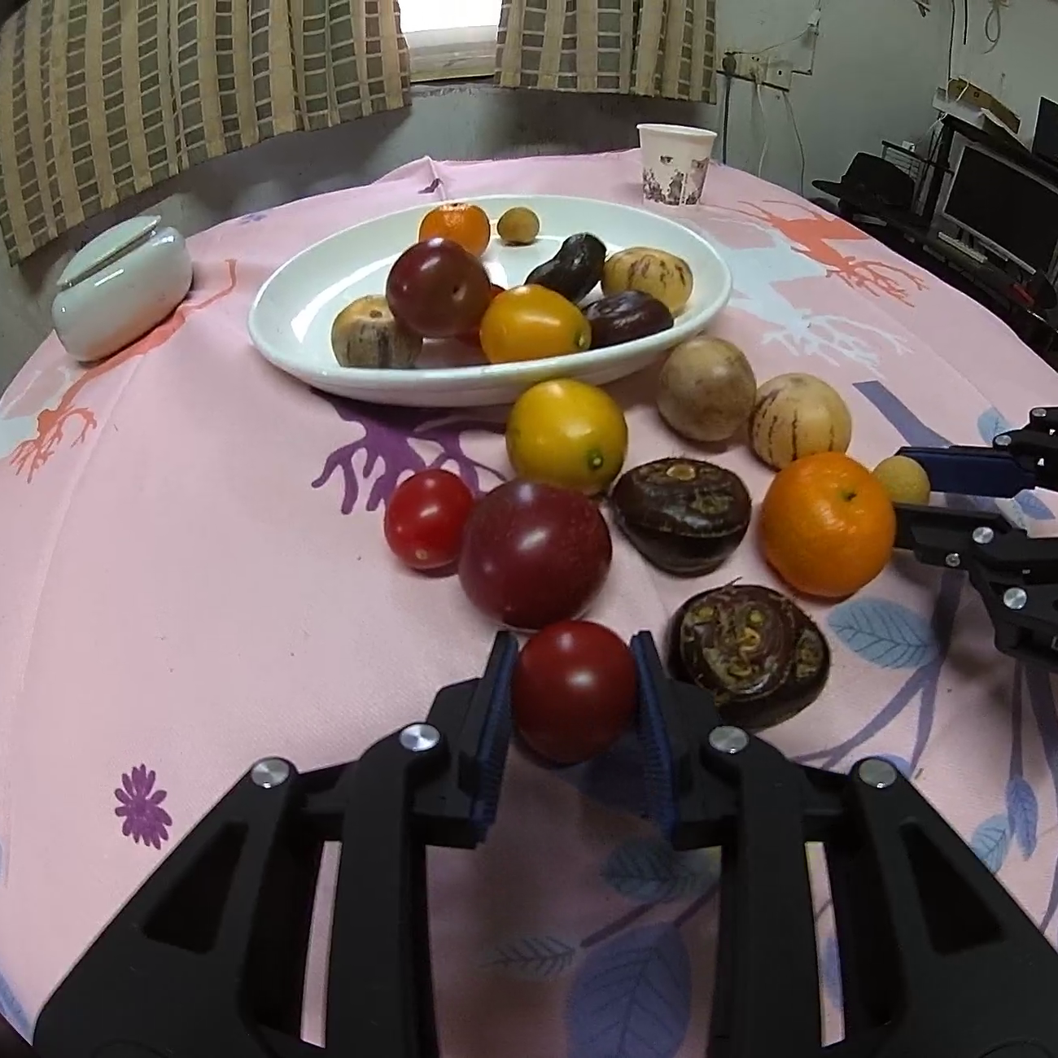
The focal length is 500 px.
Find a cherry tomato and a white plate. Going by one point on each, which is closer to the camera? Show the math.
Cherry tomato: at (429, 509), depth ≈ 13.6 cm
White plate: at (293, 310), depth ≈ 22.8 cm
Compare the depths: 13.6 < 22.8
Closer: cherry tomato
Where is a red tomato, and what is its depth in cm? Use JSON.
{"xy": [573, 677], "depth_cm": 10.2}
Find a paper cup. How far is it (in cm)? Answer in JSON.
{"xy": [673, 152], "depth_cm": 34.2}
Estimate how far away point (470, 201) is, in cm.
31.4
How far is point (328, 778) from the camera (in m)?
0.072
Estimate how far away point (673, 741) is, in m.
0.080
